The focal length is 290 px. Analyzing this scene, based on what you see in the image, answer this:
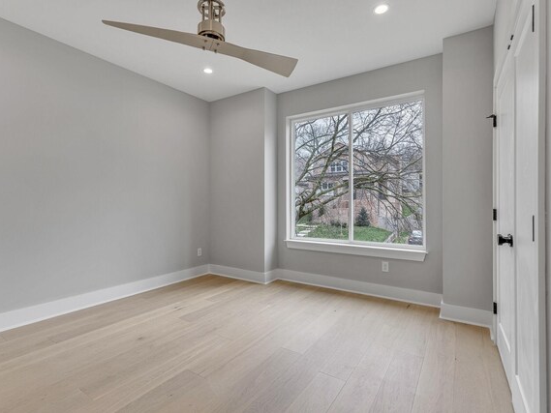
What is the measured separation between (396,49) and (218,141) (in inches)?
105

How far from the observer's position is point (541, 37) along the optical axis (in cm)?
103

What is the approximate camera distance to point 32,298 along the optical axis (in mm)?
2693

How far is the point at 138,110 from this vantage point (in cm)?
357

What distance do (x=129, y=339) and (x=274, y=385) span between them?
1347 millimetres

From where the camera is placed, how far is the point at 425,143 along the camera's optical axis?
317 cm

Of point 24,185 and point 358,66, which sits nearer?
point 24,185

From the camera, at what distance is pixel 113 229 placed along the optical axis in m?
3.33

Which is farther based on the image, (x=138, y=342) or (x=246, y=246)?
(x=246, y=246)

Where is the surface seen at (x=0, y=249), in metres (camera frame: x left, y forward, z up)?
(2.39, 2.49, -0.37)

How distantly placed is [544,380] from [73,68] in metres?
4.14

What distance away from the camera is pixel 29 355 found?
212 cm

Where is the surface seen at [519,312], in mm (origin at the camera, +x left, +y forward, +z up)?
(-1304, 1546, -569)

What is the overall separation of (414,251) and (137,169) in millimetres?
3405

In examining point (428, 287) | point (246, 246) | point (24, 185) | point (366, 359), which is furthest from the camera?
point (246, 246)

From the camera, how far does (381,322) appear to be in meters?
2.69

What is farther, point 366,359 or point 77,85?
point 77,85

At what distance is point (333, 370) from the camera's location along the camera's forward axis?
1.95 m

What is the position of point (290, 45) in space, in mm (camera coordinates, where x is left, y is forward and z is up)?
(-156, 2917, 1628)

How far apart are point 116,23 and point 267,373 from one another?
2.31m

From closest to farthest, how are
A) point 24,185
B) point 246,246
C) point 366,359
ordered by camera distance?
point 366,359 < point 24,185 < point 246,246

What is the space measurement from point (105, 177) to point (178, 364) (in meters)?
2.26

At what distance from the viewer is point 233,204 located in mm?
4301
